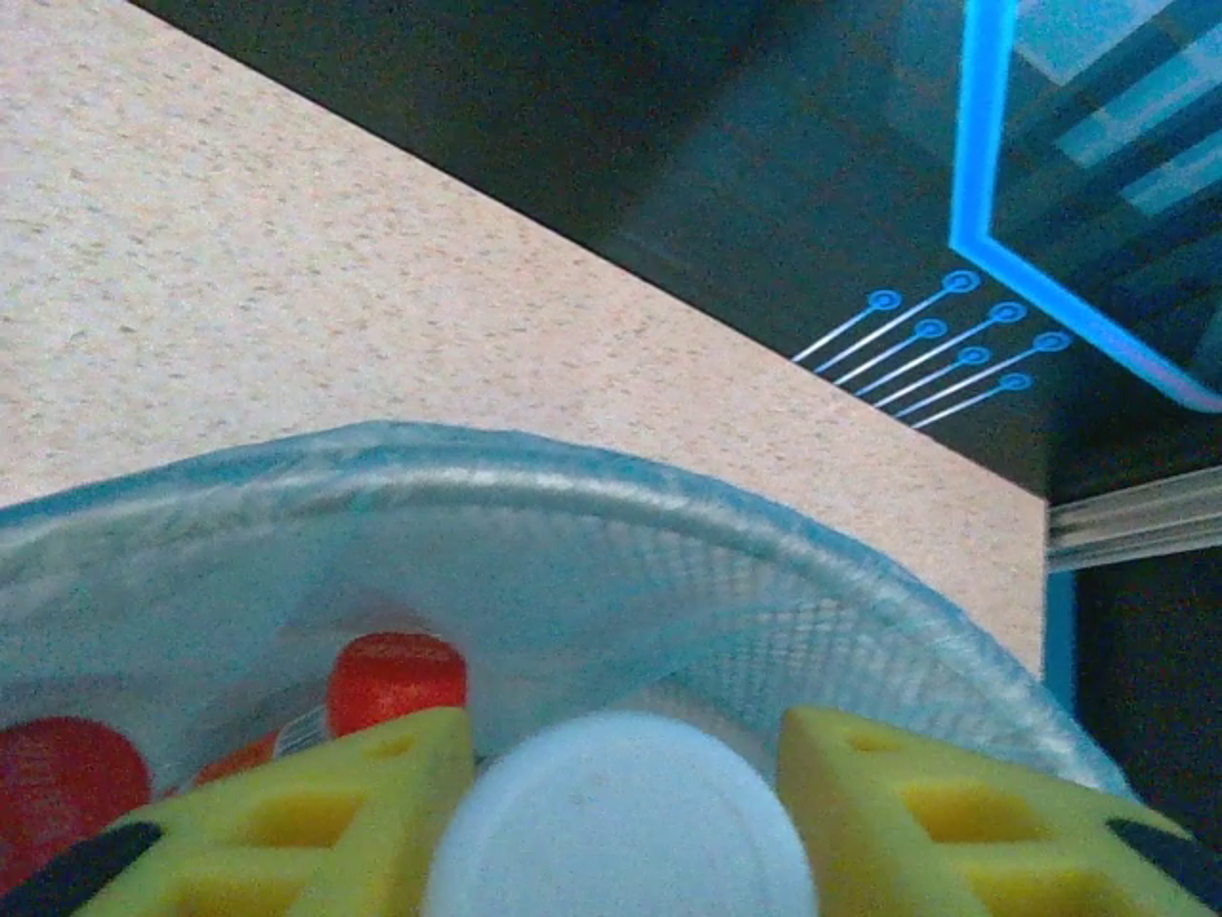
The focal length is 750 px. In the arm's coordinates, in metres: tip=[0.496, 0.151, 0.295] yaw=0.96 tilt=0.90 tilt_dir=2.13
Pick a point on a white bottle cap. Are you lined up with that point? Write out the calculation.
White bottle cap: pixel (615, 822)
Going straight down, the gripper lands at: (624, 743)
Gap right in the picture ≈ -0.012 m
Gap up in the picture ≈ -0.006 m
Picture right, in the arm's axes = (cos(yaw), sin(yaw)) = (cos(0.96), sin(0.96)) = (0.574, 0.819)
Picture up, in the arm's axes = (-sin(yaw), cos(yaw)) = (-0.819, 0.574)
Move = gap right × picture right + gap up × picture up = -0.012 × (0.574, 0.819) + (-0.006) × (-0.819, 0.574) = (-0.002, -0.013) m
Target = tip + move = (0.496, 0.151) + (-0.002, -0.013) = (0.494, 0.138) m
Length of the move = √((-0.002)² + (-0.013)²) = 0.013 m
Lined up (within 0.02 m)? 0.013 < 0.02, so yes
